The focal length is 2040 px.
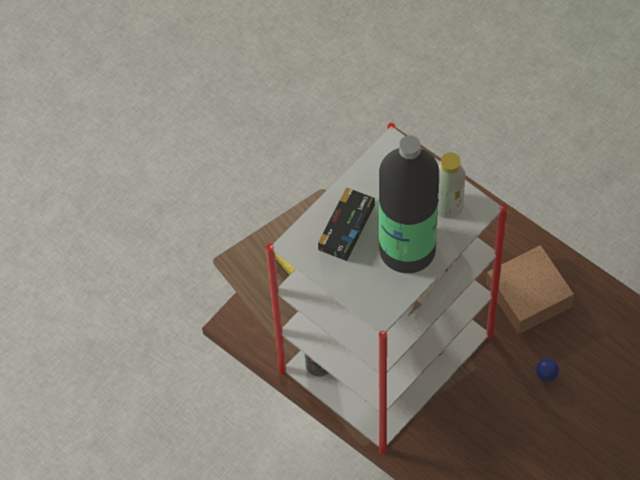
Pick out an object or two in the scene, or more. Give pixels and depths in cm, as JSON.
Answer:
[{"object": "ball", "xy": [547, 370], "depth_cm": 351.1}]

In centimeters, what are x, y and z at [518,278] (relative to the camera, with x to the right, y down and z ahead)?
(34.8, 6.7, 358.2)

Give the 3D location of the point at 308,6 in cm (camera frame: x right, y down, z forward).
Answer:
(-2.6, -53.4, 467.5)

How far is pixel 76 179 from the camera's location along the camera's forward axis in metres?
4.474

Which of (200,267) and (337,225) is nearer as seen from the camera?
(337,225)

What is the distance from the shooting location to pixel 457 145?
4489 millimetres

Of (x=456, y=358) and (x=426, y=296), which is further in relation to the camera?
(x=456, y=358)

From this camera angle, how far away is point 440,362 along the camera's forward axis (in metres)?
3.558

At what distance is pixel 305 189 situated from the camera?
4.446 m

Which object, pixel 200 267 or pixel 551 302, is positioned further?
pixel 200 267

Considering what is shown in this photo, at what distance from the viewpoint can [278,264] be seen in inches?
144.30

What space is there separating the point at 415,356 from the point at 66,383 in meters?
1.090

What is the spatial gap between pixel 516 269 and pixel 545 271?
0.051 m

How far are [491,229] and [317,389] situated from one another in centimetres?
44.4

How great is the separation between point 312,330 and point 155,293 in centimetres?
96.9

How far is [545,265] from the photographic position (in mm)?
3593

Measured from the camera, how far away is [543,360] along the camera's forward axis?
352.4 cm

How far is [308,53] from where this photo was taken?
4.614 m
